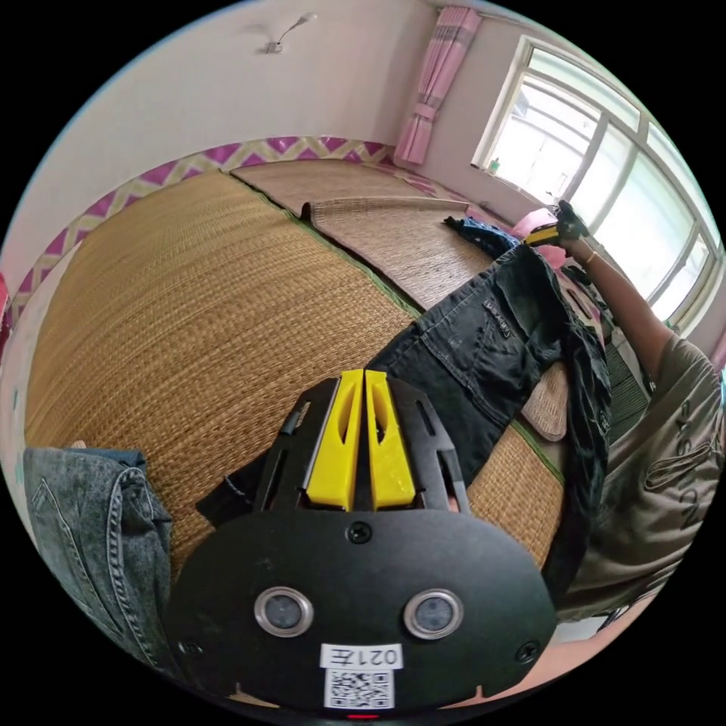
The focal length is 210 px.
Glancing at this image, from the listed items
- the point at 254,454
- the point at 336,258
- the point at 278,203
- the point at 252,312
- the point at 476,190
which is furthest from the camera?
the point at 476,190

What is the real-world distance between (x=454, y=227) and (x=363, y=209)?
0.363 meters

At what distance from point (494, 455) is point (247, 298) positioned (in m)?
0.421

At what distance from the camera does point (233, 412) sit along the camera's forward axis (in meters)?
0.204

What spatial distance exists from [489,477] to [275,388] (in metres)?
0.287

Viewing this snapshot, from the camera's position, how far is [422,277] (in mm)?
406

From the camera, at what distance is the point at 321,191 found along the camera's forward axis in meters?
0.635

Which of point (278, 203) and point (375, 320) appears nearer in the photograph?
point (375, 320)

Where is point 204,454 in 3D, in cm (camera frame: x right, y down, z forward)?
(-16.9, 8.9, 17.5)

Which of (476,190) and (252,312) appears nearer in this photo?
(252,312)

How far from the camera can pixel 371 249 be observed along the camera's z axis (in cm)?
42.0

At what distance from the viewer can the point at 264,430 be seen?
20.3 centimetres

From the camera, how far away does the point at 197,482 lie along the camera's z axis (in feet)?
0.519

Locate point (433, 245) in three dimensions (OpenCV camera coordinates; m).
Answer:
(0.188, -0.344, 0.518)

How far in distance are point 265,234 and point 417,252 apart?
1.185 feet

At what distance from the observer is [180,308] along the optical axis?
25.3 cm

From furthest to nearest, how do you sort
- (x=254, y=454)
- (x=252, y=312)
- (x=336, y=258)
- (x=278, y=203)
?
1. (x=278, y=203)
2. (x=336, y=258)
3. (x=252, y=312)
4. (x=254, y=454)

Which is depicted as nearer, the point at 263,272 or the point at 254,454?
the point at 254,454

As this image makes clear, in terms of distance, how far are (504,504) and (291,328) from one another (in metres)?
0.370

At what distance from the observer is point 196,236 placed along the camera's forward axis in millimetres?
359

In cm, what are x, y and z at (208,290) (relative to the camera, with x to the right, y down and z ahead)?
(-26.1, -13.1, 28.1)

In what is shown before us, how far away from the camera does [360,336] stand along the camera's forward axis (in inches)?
11.33

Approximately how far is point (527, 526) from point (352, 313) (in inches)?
16.10
